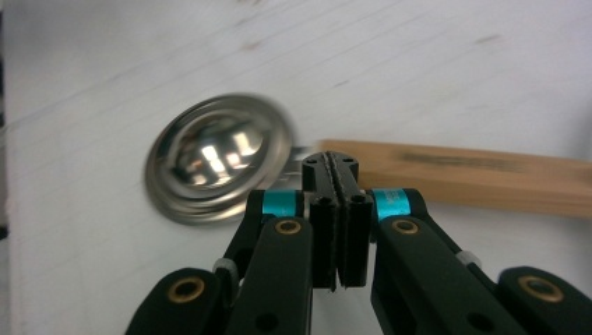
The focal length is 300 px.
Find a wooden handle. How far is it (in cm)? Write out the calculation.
Pixel: (527, 183)
Endpoints: (452, 203), (458, 149)
Size in the image = sqrt((458 - 452)^2 + (203 - 149)^2) = 54 px
Real size: about 2.0 cm
Depth = focal length * real size / size in the image = 300 * 2.0 / 54 = 11.1 cm
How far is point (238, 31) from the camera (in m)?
0.196
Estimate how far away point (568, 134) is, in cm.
13.2
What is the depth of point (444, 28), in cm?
17.8
